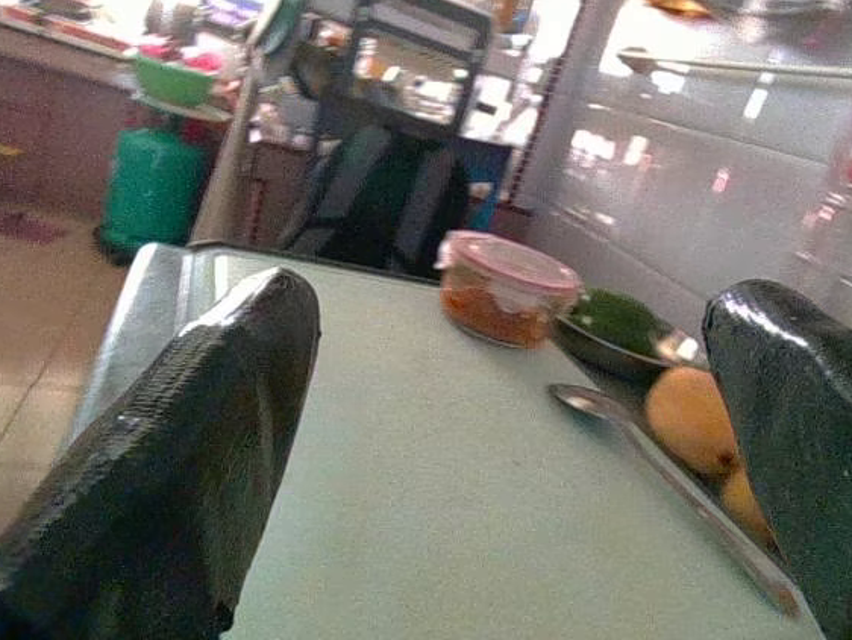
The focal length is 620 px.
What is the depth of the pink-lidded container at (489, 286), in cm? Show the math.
True size ≈ 9.7 cm
Opposite edges: (444, 271), (563, 311)
Size in the image = sqrt((563 - 444)^2 + (311 - 271)^2) = 126 px
Depth = focal length * true size / size in the image = 620 * 9.7 / 126 = 47.7 cm
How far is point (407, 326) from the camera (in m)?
0.409
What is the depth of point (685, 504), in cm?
30.8
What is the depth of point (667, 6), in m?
1.099
